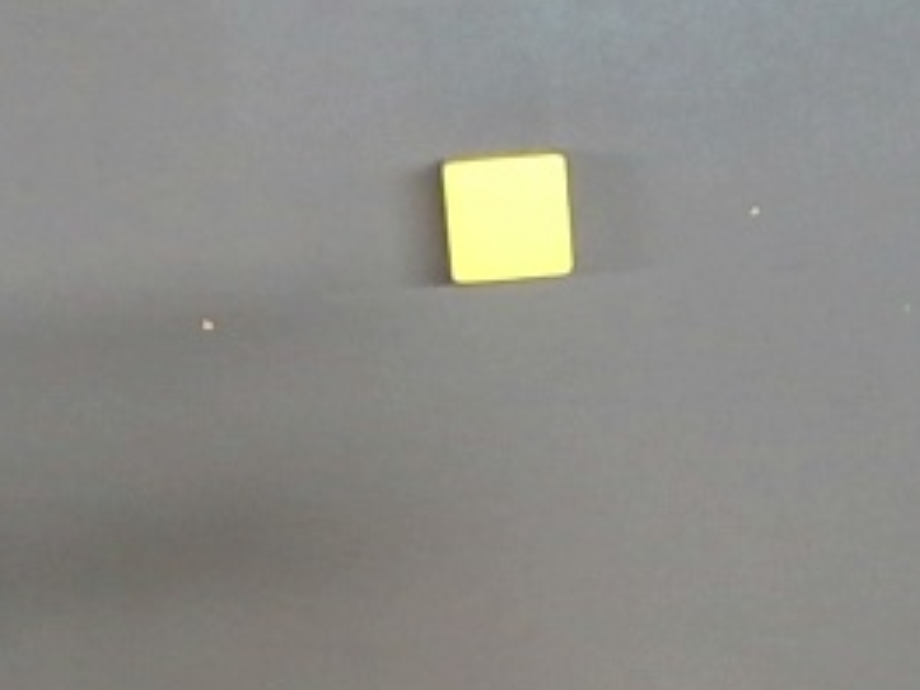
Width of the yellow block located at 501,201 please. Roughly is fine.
5 centimetres
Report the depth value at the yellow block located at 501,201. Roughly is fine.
55 centimetres
